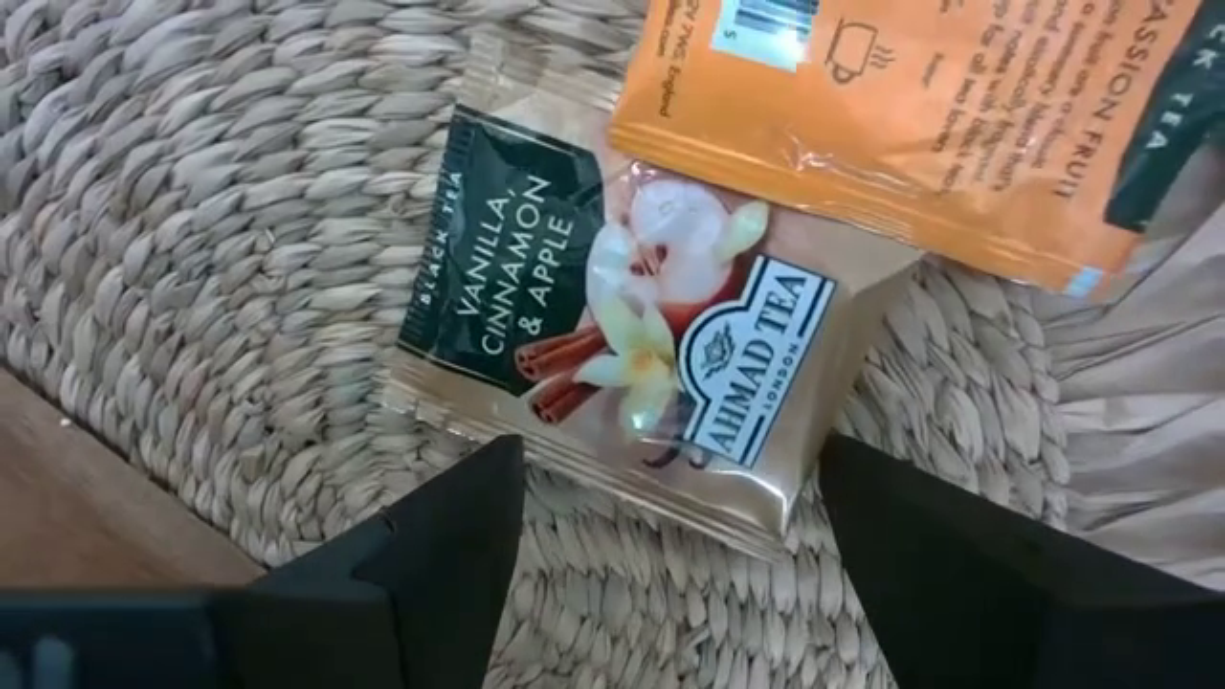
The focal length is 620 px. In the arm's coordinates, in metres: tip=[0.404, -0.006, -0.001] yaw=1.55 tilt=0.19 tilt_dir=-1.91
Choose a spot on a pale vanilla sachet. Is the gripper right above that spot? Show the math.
Pale vanilla sachet: at (644, 316)
Spot straight below the gripper: (674, 453)
Offset right in the picture ≈ -0.006 m
Offset up in the picture ≈ 0.025 m
Picture right, in the arm's axes = (cos(yaw), sin(yaw)) = (cos(1.55), sin(1.55)) = (0.021, 1.000)
Picture up, in the arm's axes = (-sin(yaw), cos(yaw)) = (-1.000, 0.021)
Move = offset right * picture right + offset up * picture up = -0.006 * (0.021, 1.000) + 0.025 * (-1.000, 0.021) = (-0.025, -0.005) m
New position = tip + move = (0.404, -0.006) + (-0.025, -0.005) = (0.379, -0.011) m
Length of the move = sqrt((-0.025)^2 + (-0.005)^2) = 0.025 m
Lined up (within 0.02 m)? 0.025 >= 0.02, so no
